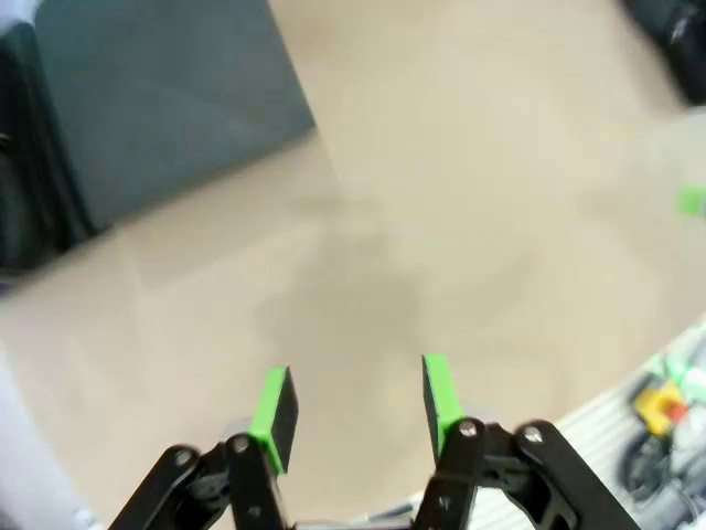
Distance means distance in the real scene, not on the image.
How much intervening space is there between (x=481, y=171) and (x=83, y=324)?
449mm

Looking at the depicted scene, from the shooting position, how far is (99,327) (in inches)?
14.33

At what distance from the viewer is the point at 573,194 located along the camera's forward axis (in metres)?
0.39

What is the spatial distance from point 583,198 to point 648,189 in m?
0.11

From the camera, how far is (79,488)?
37.4 cm

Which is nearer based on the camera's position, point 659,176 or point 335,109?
point 335,109

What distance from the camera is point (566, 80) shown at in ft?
1.24

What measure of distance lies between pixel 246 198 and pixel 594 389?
1.455 feet

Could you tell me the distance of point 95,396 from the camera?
368 mm

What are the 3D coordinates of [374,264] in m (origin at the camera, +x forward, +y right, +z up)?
(0.378, 0.020, 0.006)

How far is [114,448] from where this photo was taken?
37.4 cm

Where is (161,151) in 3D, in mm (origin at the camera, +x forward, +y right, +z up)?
(293, -157, 97)

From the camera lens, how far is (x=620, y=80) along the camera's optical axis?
382 mm

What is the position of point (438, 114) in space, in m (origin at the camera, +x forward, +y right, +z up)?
(0.373, 0.085, 0.156)

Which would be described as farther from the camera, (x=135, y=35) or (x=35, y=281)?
(x=35, y=281)

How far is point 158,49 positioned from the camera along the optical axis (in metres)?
0.27

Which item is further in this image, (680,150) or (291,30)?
(680,150)

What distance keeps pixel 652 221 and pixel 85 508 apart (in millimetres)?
817

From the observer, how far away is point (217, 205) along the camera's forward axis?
365 millimetres

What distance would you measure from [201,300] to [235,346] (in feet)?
0.18

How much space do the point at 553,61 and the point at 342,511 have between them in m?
0.57
